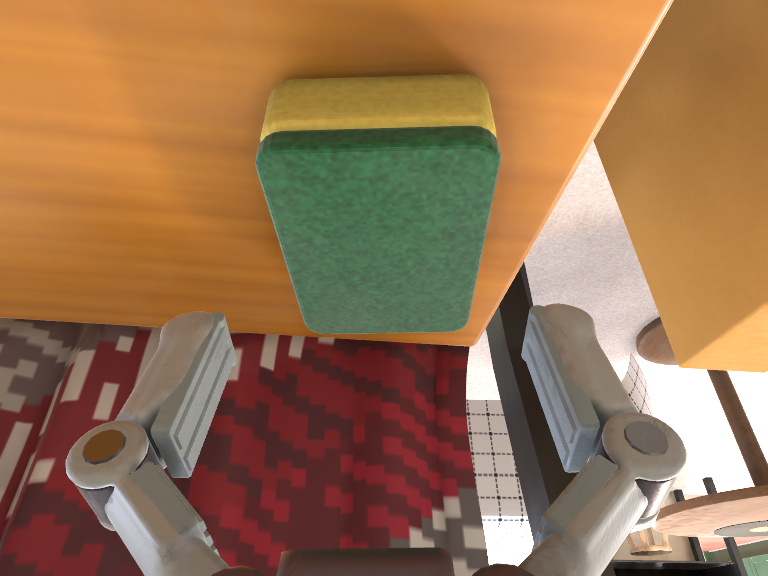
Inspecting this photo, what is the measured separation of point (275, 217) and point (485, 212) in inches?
2.41

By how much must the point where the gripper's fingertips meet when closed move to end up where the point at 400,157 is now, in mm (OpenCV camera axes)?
(6, -44, 8)

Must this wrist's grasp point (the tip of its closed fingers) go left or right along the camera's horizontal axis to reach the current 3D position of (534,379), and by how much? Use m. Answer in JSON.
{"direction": "right", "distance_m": 0.035}

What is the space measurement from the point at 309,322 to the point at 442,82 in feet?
0.33

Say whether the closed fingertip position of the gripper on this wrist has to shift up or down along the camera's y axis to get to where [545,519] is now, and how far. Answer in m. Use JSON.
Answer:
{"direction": "down", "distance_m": 0.025}

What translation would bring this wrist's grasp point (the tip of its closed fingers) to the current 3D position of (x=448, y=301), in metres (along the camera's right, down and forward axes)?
(0.025, -0.005, 0.062)

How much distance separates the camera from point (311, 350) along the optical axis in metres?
0.31

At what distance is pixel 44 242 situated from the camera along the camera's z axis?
8.03 inches

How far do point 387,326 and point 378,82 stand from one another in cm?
9.2

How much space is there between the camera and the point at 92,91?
14.8 centimetres

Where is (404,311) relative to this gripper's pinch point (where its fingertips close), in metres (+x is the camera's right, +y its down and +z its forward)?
(0.009, -0.001, 0.068)

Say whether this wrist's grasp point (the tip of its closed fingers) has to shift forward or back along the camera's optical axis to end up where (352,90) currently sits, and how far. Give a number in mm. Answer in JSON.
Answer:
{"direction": "forward", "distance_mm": 18}

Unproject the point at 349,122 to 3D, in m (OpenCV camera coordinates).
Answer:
(-0.009, -0.043, 0.130)

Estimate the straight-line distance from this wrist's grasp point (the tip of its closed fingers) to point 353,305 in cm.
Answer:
6.5

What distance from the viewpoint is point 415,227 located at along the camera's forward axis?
5.88 inches

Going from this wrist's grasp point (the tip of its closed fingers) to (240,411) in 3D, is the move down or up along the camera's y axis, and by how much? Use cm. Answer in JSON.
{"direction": "down", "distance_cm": 5.6}

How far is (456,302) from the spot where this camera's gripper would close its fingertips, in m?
0.07

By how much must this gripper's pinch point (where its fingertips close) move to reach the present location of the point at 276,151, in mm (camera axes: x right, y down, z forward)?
(-26, -45, 7)

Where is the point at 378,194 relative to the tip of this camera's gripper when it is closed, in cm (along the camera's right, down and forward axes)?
(0.0, -3.6, 1.8)

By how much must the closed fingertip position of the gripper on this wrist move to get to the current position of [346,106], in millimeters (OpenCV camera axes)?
(-8, -59, 14)
